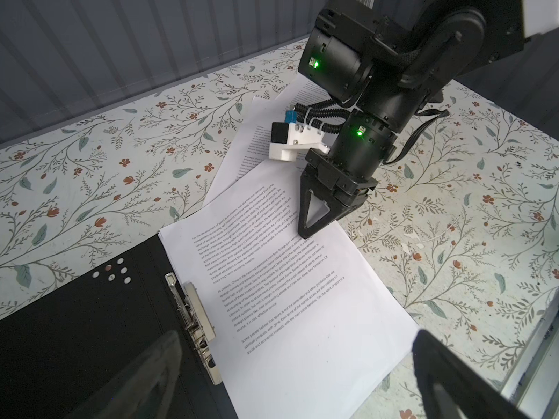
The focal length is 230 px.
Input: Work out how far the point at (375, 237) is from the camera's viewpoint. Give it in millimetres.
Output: I'd estimate 344mm.
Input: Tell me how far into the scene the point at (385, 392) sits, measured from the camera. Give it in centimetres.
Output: Depth: 25.2cm.
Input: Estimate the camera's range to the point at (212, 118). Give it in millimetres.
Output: I'd say 476mm.
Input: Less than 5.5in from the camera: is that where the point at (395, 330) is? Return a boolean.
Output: false
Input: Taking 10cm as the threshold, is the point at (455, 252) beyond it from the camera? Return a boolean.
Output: true
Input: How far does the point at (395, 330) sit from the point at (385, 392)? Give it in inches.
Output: approx 2.5in
